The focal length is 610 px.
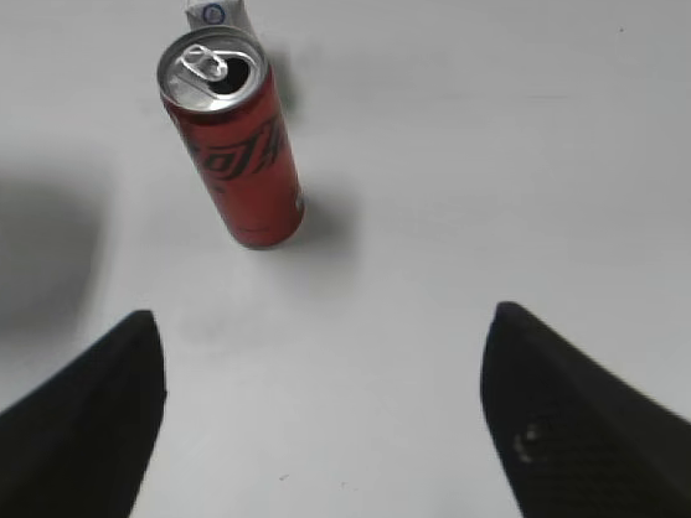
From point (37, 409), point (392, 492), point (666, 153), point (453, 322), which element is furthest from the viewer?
point (666, 153)

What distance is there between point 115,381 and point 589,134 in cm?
38.0

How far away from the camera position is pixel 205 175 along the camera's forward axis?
32.1 cm

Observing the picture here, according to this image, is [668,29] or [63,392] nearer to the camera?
[63,392]

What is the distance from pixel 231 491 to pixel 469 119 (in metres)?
0.278

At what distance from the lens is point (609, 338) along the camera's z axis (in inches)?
13.71

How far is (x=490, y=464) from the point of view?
326 millimetres

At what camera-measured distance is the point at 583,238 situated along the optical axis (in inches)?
14.75

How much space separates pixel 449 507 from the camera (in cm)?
31.9

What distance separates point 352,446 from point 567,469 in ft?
0.841

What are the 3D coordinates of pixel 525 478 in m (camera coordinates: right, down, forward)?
(0.030, 0.037, 0.105)

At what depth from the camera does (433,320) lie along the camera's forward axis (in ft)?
1.180

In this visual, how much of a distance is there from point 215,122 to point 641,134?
28.5cm

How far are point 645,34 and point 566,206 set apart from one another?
159 mm

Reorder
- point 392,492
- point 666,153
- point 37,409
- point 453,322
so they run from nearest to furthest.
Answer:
point 37,409
point 392,492
point 453,322
point 666,153

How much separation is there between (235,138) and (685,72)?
324 mm

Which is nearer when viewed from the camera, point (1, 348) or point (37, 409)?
point (37, 409)

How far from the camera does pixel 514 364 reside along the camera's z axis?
10.6cm

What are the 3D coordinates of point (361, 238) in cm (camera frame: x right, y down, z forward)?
(1.0, -1.3, 38.5)

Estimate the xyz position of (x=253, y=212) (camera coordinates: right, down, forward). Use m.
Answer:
(-0.053, -0.027, 0.347)

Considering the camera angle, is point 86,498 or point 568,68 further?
point 568,68

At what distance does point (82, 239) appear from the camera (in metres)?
0.399

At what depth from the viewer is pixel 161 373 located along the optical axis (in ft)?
0.404
